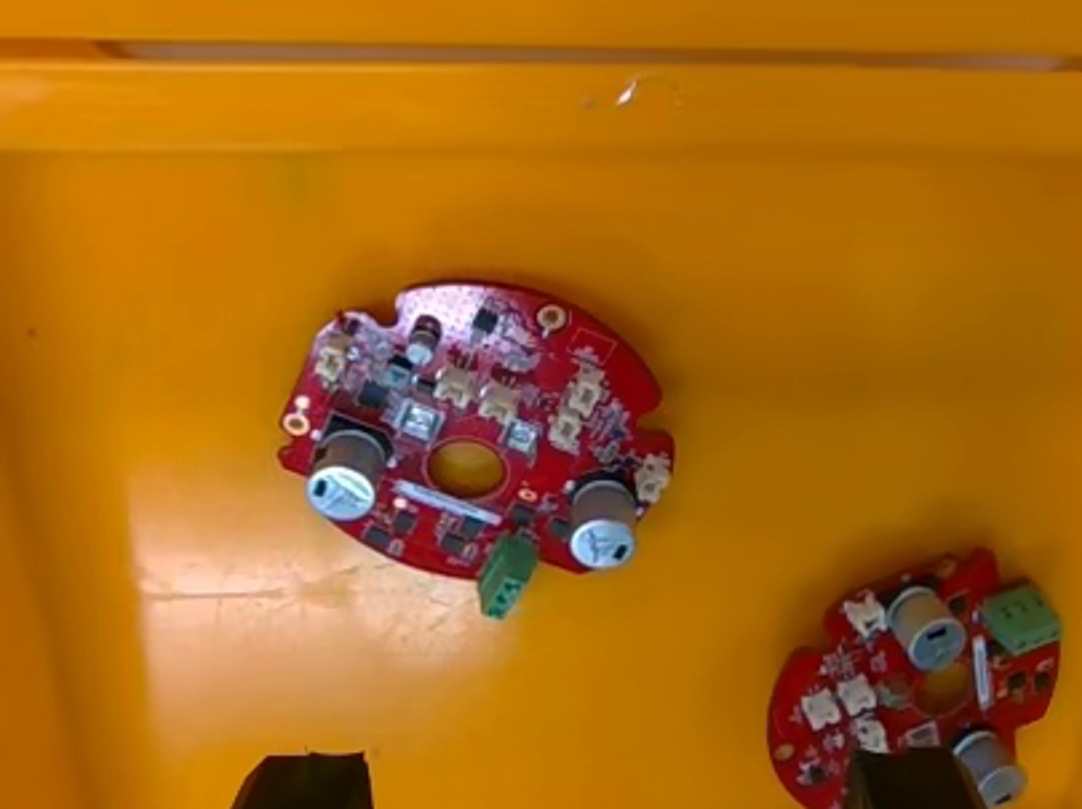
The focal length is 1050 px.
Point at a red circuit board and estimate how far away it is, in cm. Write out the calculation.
Position in the image: (861, 679)
Edges: (767, 734), (997, 642)
Apparent size = √((997 − 767)² + (734 − 642)²) = 248 px
Actual size ≈ 7.1 cm
Distance = focal length × actual size ÷ apparent size = 1050 × 7.1 ÷ 248 = 30.1 cm
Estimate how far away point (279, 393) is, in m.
0.255
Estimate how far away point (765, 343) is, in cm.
25.9
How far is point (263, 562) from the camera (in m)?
0.274
